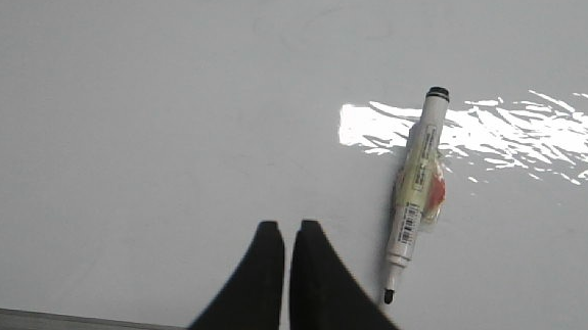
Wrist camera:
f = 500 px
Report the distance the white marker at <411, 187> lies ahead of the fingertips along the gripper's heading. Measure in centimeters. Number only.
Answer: 17.4
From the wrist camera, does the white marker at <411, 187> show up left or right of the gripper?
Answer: right
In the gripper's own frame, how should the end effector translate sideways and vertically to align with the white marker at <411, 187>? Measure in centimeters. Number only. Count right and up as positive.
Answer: (7.6, -7.8)
